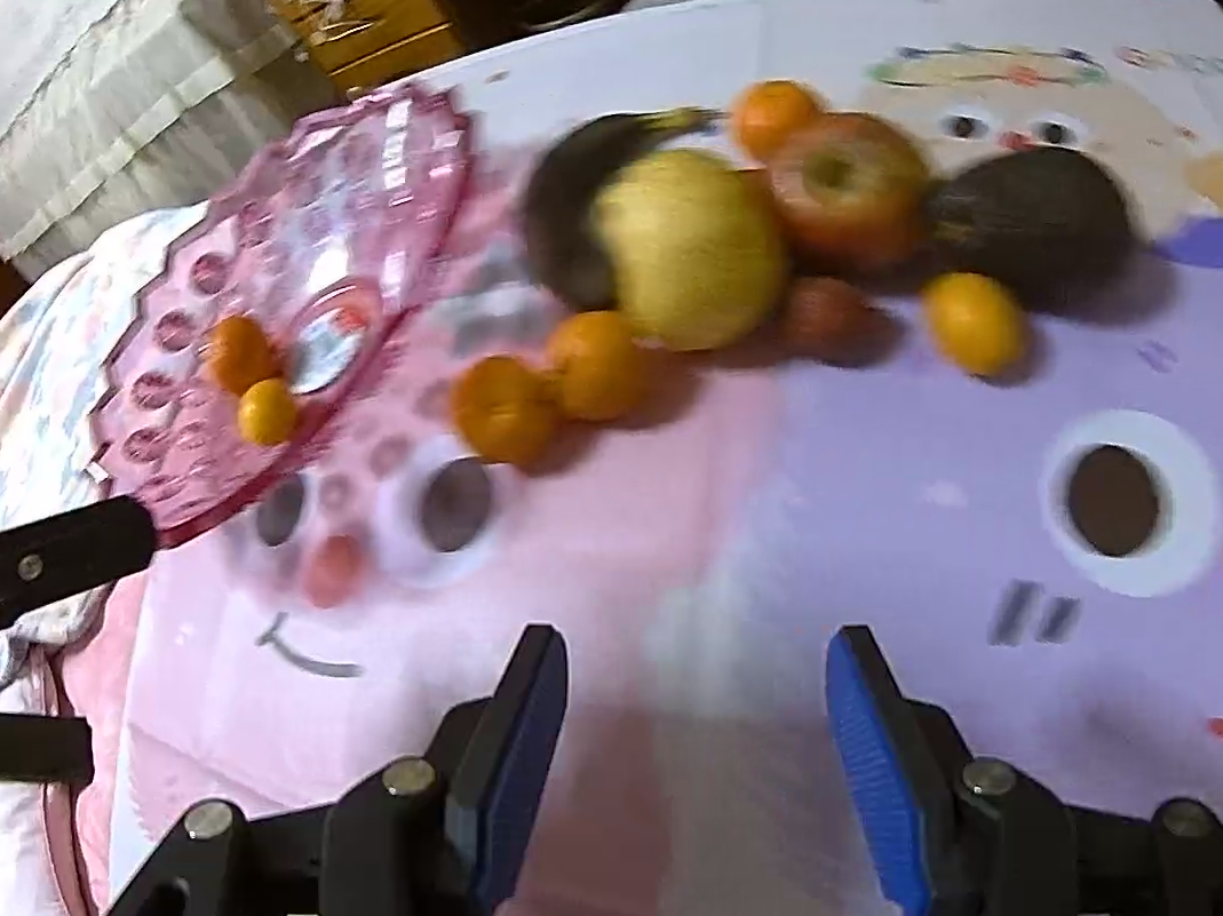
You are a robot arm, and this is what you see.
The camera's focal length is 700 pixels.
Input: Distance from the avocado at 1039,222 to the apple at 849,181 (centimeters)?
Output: I get 6.8 cm.
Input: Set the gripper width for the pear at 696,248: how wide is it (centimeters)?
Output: Looks like 5.9 cm.
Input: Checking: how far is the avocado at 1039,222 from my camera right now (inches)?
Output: 8.0 in from the camera.
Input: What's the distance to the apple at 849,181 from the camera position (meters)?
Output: The camera is 0.229 m from the apple at 849,181.
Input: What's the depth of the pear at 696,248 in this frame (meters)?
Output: Around 0.223 m.
